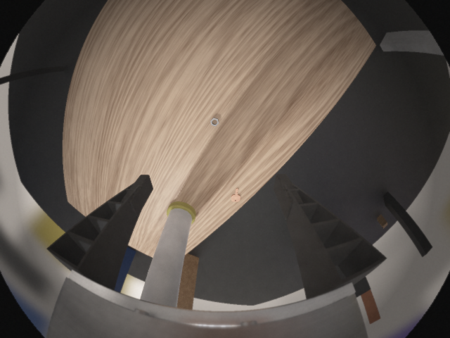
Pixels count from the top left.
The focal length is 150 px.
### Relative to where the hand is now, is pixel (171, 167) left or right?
It's left for pixel (171, 167).

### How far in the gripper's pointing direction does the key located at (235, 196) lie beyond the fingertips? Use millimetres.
Estimated 220 millimetres.

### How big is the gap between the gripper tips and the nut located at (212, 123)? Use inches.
The nut located at (212, 123) is 8.7 inches away.

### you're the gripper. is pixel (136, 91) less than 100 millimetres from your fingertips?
no

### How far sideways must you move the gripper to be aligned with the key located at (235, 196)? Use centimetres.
4.2 centimetres to the right.

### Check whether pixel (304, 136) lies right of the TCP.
yes

